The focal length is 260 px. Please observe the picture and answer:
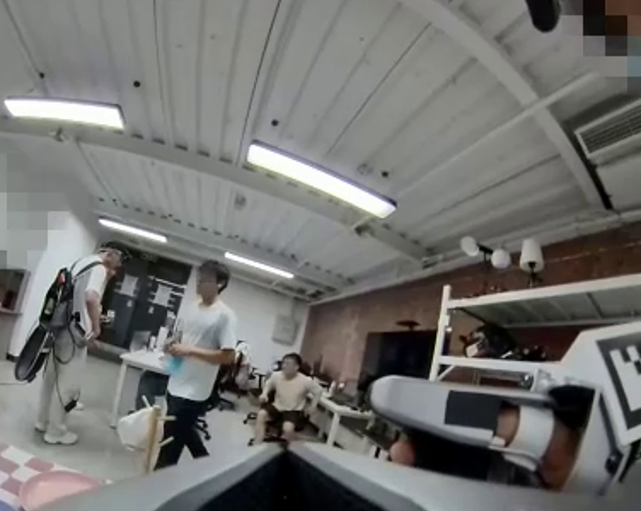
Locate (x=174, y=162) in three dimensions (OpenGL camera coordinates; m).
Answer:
(-1.374, 0.978, -2.299)

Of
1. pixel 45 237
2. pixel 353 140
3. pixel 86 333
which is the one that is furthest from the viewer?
pixel 45 237

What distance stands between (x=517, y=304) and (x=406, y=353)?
3.895 feet

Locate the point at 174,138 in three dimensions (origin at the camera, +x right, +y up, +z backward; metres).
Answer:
(-1.346, 1.205, -2.251)

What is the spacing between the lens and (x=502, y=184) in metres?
2.028

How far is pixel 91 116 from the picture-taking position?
1416mm

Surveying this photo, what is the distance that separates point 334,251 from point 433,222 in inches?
63.33

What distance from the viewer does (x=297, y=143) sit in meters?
2.210

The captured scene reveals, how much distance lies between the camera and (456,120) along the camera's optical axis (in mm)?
1678

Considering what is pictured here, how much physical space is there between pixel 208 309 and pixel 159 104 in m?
1.831

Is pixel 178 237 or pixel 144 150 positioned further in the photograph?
pixel 178 237

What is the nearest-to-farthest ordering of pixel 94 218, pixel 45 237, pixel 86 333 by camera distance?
1. pixel 86 333
2. pixel 45 237
3. pixel 94 218

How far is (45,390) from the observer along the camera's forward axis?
105.1cm

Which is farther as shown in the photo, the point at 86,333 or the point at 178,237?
the point at 178,237

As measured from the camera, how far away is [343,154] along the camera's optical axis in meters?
2.237

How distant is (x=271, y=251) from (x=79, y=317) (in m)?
3.406

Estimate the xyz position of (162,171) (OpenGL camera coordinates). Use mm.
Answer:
(-1822, 1103, -2768)

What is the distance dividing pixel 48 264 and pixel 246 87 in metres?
3.587

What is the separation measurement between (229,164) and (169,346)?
6.339 feet

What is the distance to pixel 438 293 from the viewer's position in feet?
9.537

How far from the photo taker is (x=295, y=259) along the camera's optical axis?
15.402 feet

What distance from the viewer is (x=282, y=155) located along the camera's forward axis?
1.804 meters

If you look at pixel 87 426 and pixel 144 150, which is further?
pixel 144 150
